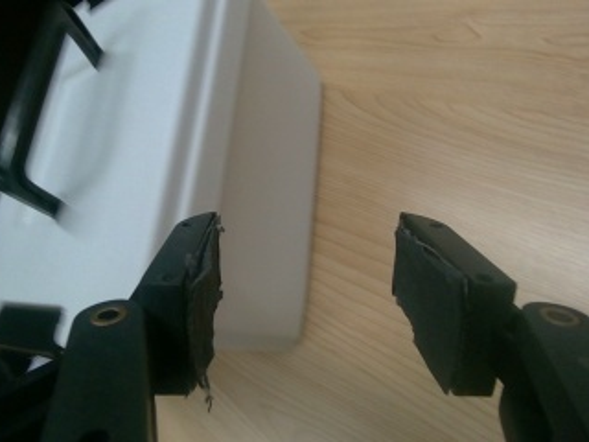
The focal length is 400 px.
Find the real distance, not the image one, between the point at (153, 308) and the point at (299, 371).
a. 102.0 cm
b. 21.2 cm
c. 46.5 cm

b. 21.2 cm

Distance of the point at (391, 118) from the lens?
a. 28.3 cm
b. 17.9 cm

a. 28.3 cm

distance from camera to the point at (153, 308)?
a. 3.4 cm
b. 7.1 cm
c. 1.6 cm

b. 7.1 cm

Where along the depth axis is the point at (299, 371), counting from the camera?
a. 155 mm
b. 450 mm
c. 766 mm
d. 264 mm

d. 264 mm

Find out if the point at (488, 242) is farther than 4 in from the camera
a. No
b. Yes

b. Yes

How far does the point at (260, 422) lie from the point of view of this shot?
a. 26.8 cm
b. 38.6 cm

a. 26.8 cm

